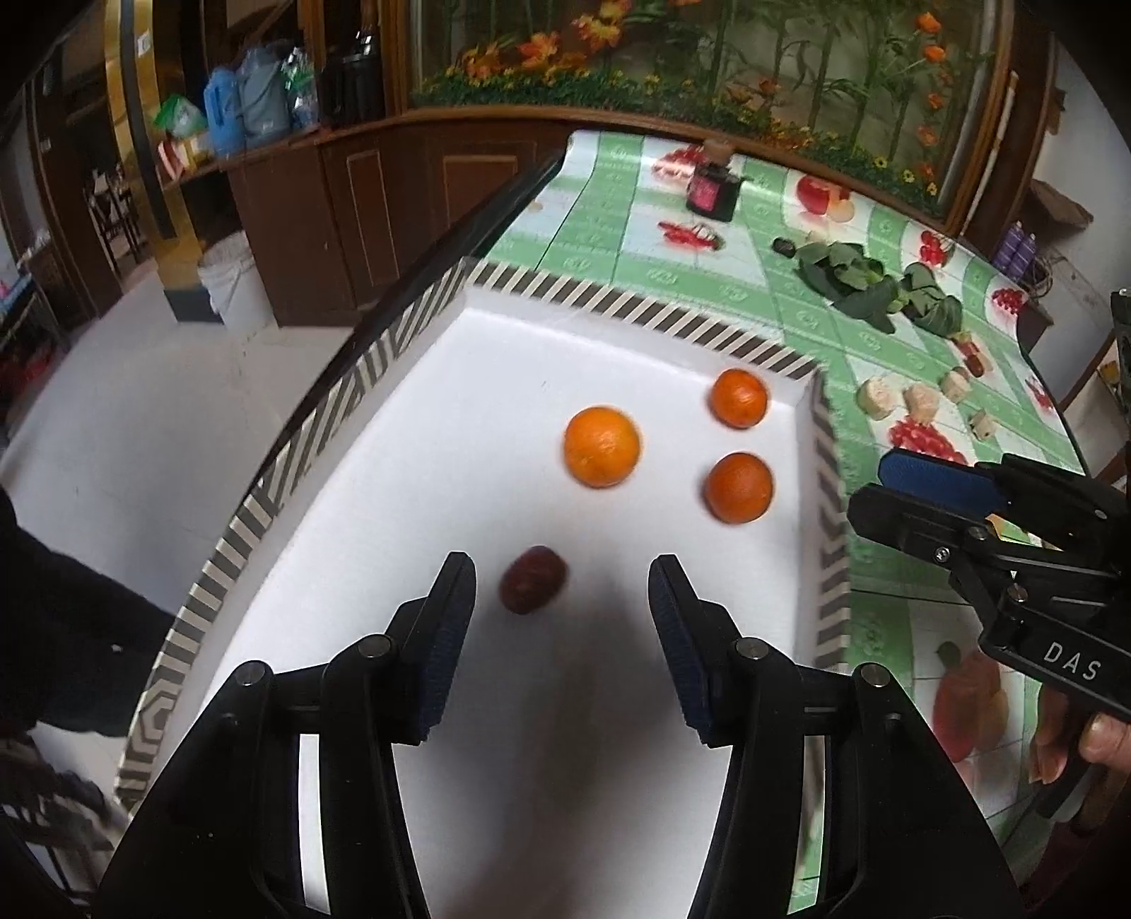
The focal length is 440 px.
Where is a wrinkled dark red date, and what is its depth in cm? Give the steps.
Location: (531, 582)
Opposite edges: (505, 607), (558, 555)
Apparent size = sqrt((558 - 505)**2 + (607 - 555)**2) = 74 px
Real size ~ 2.8 cm
Distance = focal length * real size / apparent size = 440 * 2.8 / 74 = 16.6 cm
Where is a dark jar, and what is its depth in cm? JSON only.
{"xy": [712, 189], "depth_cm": 38.4}
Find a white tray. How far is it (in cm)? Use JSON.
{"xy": [563, 786], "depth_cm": 12.2}
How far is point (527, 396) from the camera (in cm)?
22.6
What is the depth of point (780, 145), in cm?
88.0
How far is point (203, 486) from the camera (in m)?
0.985
